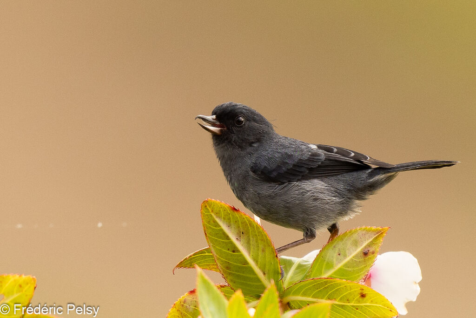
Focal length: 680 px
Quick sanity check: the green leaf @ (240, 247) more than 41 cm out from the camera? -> no
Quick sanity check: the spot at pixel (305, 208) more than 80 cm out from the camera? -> no
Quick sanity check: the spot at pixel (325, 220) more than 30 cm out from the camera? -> yes
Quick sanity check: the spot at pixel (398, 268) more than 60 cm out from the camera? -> no
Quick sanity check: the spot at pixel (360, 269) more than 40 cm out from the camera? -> no
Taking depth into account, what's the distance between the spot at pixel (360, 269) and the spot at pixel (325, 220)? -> 14.1 cm
